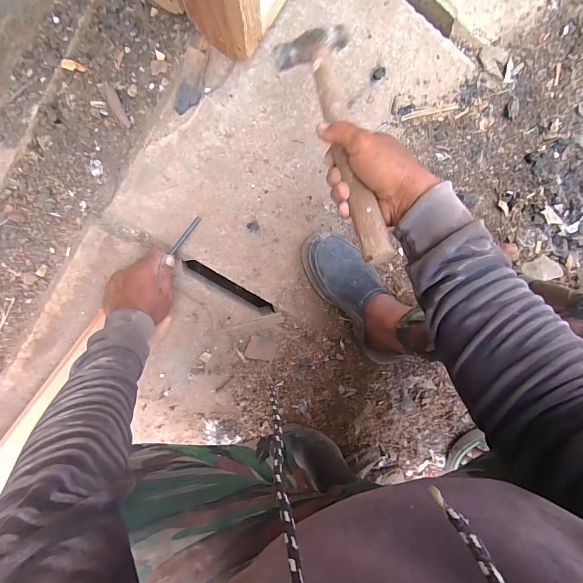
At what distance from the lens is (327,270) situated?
60.1cm

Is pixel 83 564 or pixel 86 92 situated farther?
pixel 86 92

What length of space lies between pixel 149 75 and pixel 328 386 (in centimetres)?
64.7

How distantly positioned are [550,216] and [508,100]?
23.5 cm

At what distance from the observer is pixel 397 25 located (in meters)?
0.59

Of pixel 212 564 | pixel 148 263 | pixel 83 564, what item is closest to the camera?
pixel 83 564

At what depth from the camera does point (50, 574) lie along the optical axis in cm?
21.7

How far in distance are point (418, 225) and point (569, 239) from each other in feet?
1.78

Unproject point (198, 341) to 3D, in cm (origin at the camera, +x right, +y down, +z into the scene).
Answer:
(-17.6, 9.5, 64.4)

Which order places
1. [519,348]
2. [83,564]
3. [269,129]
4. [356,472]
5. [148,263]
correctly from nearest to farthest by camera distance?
[83,564] → [519,348] → [148,263] → [269,129] → [356,472]

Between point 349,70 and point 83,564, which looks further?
point 349,70

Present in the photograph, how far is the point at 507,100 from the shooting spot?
636mm

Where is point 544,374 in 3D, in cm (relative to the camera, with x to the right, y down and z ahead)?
(20.4, 6.7, 27.3)

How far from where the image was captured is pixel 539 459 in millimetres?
262

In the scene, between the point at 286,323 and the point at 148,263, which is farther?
the point at 286,323

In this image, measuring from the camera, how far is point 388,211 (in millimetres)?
365

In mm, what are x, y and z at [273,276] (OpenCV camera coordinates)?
(-33, -29, 645)

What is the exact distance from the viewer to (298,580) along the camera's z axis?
0.18m

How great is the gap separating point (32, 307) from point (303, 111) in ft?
1.91

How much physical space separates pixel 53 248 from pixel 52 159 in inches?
5.82

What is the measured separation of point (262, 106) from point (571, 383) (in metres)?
0.56

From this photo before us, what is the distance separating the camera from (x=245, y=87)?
568 mm

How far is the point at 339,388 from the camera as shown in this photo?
27.18 inches
